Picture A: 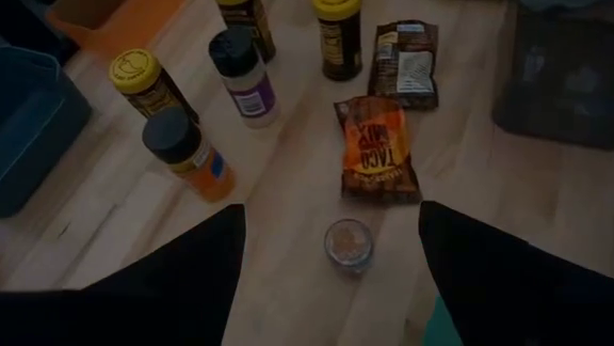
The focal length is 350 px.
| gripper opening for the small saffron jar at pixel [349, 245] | 4 centimeters |
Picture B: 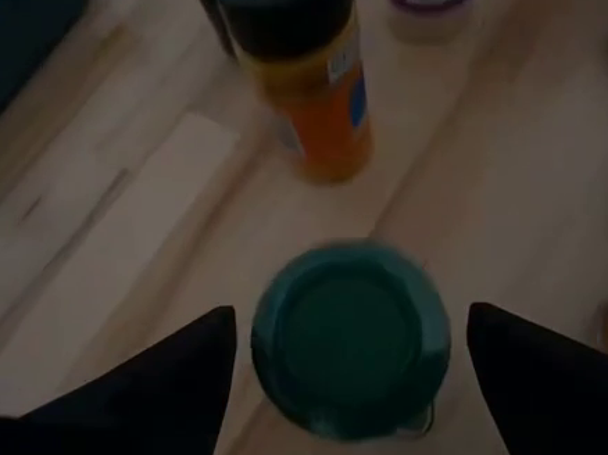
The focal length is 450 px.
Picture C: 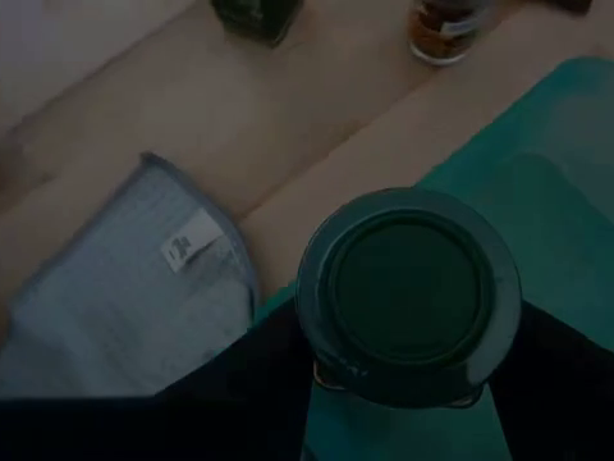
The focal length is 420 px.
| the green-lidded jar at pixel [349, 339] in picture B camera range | 10 centimeters |
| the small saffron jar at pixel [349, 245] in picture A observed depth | 27 centimeters |
